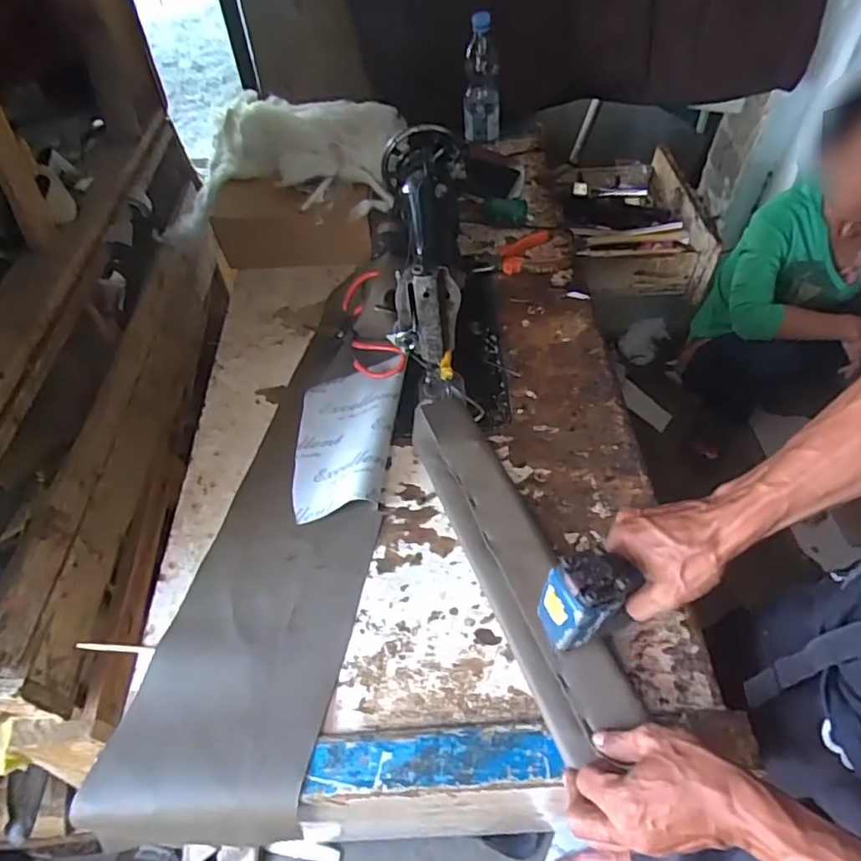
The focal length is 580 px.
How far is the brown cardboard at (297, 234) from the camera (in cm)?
97.2
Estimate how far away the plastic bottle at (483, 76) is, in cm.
106.4
